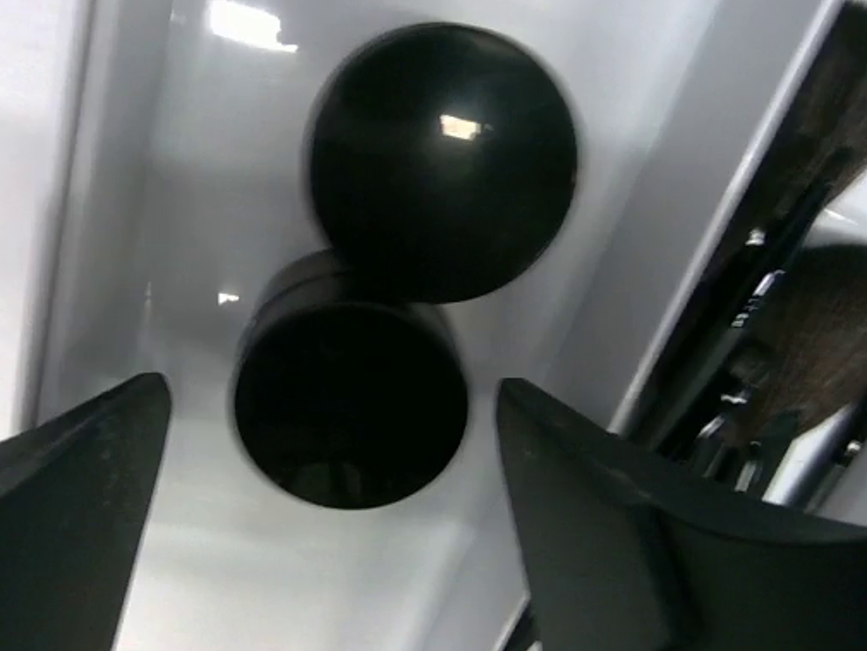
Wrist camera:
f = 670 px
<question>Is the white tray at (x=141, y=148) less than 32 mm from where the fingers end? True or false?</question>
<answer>False</answer>
